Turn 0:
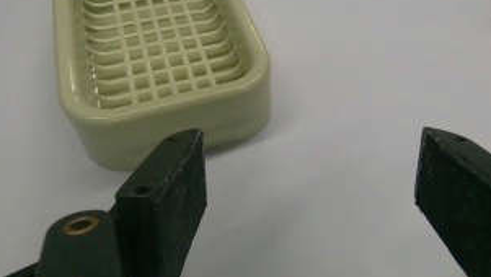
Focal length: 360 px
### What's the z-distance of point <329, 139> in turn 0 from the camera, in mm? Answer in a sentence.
The range from the camera to point <329, 139> in turn 0 is 167 mm.

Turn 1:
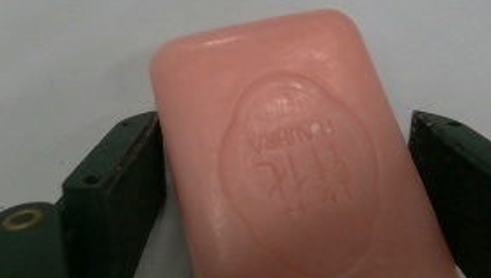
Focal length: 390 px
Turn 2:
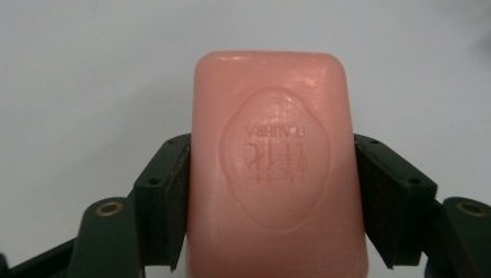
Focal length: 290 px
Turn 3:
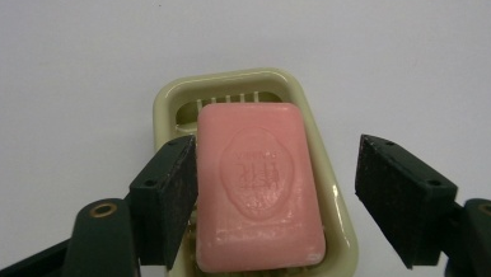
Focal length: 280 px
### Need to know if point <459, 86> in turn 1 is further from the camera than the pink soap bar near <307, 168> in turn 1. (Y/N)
Y

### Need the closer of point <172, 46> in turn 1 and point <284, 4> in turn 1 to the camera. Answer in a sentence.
From the camera's viewpoint, the closer of point <172, 46> in turn 1 and point <284, 4> in turn 1 is point <172, 46> in turn 1.

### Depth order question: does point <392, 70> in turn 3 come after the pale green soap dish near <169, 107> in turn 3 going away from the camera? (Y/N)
Y

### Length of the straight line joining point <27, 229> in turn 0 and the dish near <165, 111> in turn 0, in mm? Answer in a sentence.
The segment joining point <27, 229> in turn 0 and the dish near <165, 111> in turn 0 has a length of 71 mm.

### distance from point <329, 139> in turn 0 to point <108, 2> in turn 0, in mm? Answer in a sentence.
Point <329, 139> in turn 0 and point <108, 2> in turn 0 sit about 139 mm from each other.

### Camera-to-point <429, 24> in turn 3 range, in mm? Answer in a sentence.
Looking through the camera, point <429, 24> in turn 3 is about 237 mm away.

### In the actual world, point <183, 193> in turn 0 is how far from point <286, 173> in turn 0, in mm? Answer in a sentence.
The distance separating point <183, 193> in turn 0 and point <286, 173> in turn 0 is roughly 80 mm.

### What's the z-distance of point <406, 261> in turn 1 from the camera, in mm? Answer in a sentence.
As far as I can tell, point <406, 261> in turn 1 is 78 mm from the camera.

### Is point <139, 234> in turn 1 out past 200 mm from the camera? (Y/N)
N

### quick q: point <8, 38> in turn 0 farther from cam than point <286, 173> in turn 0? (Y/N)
Y

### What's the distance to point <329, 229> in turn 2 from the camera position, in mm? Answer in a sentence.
The depth at point <329, 229> in turn 2 is 71 mm.

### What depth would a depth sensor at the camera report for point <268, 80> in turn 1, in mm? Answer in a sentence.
The distance from the camera to point <268, 80> in turn 1 is 86 mm.

